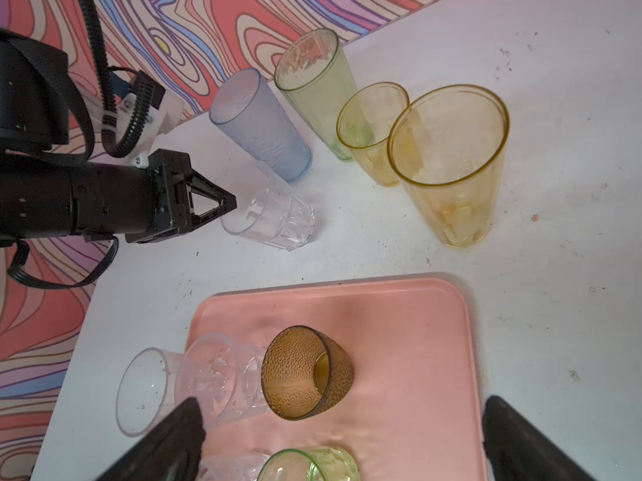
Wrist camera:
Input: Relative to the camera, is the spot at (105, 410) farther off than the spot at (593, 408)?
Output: yes
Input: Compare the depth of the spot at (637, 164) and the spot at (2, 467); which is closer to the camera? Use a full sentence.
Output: For the spot at (637, 164) versus the spot at (2, 467), closer to the camera is the spot at (637, 164).
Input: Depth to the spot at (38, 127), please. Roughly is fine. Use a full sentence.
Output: Along the camera's viewing axis, the spot at (38, 127) is 0.21 m out.
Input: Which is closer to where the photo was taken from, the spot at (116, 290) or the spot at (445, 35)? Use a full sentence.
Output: Of the two, the spot at (116, 290) and the spot at (445, 35), the one nearest the camera is the spot at (445, 35).
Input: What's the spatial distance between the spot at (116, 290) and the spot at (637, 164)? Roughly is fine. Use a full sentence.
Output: Measured in 3D, the distance from the spot at (116, 290) to the spot at (637, 164) is 0.79 m.
